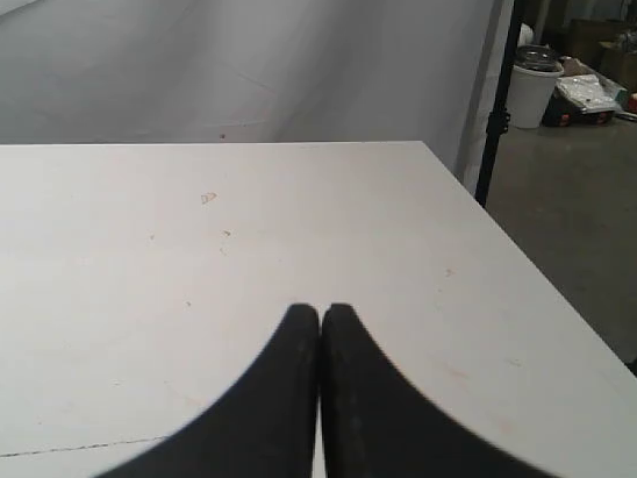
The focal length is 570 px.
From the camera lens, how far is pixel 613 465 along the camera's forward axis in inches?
13.08

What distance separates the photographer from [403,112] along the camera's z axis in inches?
38.39

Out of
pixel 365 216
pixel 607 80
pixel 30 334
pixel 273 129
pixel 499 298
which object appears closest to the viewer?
pixel 30 334

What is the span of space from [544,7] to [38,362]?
3.133 meters

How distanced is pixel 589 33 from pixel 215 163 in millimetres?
2742

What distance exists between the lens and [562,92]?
2466 millimetres

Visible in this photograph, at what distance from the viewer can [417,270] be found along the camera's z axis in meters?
0.476

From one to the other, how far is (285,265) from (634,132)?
2.499 m

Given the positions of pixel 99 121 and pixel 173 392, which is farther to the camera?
pixel 99 121

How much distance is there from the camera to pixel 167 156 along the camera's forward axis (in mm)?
614

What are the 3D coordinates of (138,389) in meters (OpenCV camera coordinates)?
(-0.108, 0.090, 0.348)

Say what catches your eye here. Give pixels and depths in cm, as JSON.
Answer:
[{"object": "black stand", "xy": [502, 87], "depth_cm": 96.0}]

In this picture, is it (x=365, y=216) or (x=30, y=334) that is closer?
(x=30, y=334)

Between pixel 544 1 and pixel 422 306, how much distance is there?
2.955 m

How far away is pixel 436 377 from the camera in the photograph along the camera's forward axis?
1.236 feet

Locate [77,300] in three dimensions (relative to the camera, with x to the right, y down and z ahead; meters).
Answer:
(-0.172, 0.044, 0.410)

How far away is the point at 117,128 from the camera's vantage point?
872 millimetres

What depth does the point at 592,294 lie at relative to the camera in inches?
57.54
